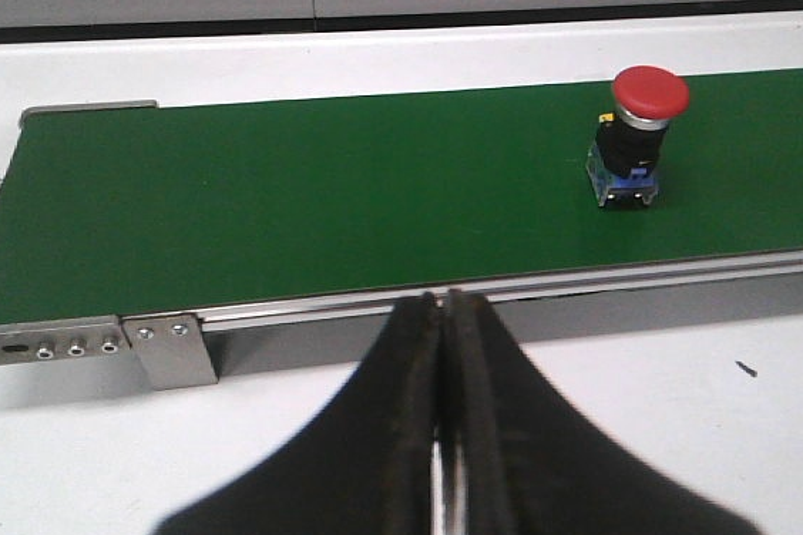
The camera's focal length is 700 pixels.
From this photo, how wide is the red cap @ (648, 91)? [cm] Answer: 3.6 cm.
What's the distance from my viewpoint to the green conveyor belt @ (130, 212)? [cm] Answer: 37.3 cm.
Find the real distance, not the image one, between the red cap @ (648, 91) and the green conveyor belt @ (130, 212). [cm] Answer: 27.5 cm.
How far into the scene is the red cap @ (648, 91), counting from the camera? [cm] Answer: 34.5 cm.
